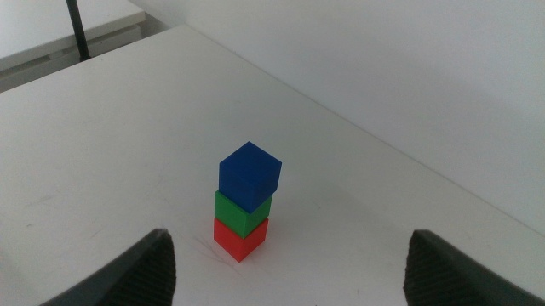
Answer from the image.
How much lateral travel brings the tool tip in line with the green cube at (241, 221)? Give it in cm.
left: 4.4
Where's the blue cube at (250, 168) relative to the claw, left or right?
left
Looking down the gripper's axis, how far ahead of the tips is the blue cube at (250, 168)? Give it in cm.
28.1
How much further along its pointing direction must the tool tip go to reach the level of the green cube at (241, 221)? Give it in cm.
29.3
